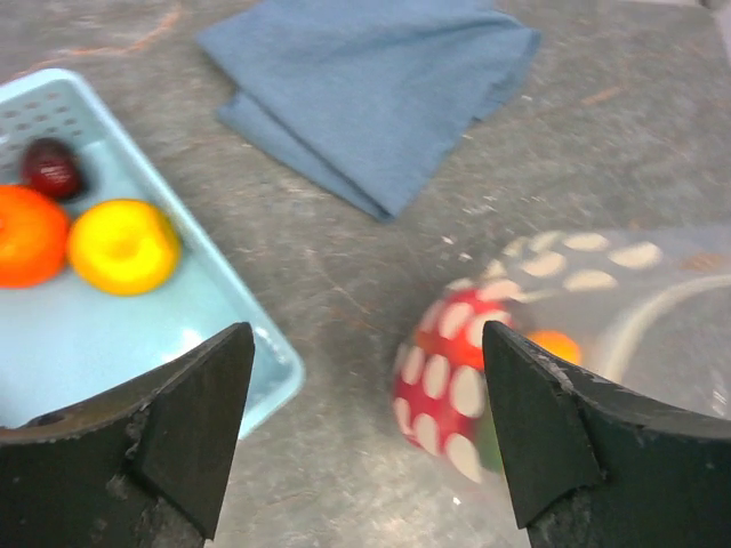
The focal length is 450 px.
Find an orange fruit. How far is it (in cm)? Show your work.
Pixel: (34, 225)
Edges: (34, 191), (34, 284)
Size in pixels = 284 − 191 = 93 px
Physical size ≈ 7.0 cm
Distance = focal length × physical size / size in pixels = 450 × 7.0 / 93 = 33.9 cm
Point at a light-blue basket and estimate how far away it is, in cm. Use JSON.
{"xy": [74, 341], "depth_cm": 35.3}
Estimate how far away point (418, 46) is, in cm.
47.2
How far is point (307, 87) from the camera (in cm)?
44.2
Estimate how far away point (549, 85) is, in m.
0.549
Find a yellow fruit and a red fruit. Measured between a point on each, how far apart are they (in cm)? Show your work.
Yellow fruit: pixel (122, 250), depth ≈ 32.5 cm
Red fruit: pixel (49, 170), depth ≈ 33.7 cm
Offset across the image ≈ 8.8 cm
Depth offset = 33.7 − 32.5 = 1.2 cm
Straight-line distance = √(offset across the image² + depth offset²) = √(8.8² + 1.2²) = 8.9 cm
